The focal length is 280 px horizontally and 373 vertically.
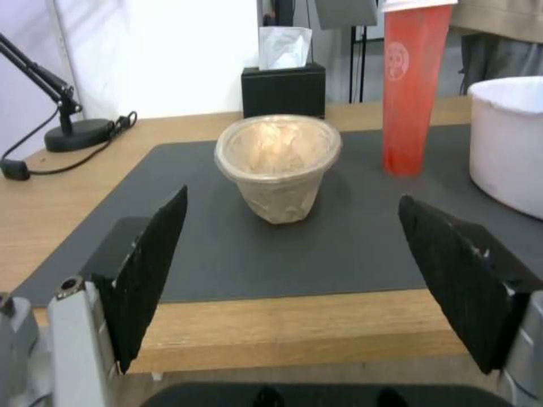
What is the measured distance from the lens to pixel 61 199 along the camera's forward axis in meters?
0.427

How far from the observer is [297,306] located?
0.243 meters

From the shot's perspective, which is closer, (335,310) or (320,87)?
(335,310)

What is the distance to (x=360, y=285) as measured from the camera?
0.253 metres

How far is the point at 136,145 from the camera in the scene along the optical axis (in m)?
0.615

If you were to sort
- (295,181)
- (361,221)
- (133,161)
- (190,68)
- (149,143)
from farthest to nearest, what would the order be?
(190,68) → (149,143) → (133,161) → (361,221) → (295,181)

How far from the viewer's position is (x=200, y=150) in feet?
1.831

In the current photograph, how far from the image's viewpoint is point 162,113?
81.3 centimetres

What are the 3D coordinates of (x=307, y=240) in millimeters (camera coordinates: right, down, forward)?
(42, 30, 309)

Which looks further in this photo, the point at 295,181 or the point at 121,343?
the point at 295,181

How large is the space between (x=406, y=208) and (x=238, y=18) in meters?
0.741

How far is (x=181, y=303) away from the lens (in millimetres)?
255

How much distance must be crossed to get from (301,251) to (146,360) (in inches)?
6.49

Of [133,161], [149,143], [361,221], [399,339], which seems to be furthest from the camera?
[149,143]

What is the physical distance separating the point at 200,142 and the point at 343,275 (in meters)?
0.428

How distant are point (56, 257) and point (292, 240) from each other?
0.886 feet

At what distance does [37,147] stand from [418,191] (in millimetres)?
1002

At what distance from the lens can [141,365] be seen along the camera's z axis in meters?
0.229

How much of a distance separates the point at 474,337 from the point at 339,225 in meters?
0.245

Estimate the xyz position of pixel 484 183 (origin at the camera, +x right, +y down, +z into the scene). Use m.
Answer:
(0.274, -0.021, 0.346)

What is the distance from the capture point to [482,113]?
330mm

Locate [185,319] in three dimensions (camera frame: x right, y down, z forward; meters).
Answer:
(-0.075, 0.076, 0.241)

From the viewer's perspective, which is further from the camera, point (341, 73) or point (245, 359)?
point (341, 73)
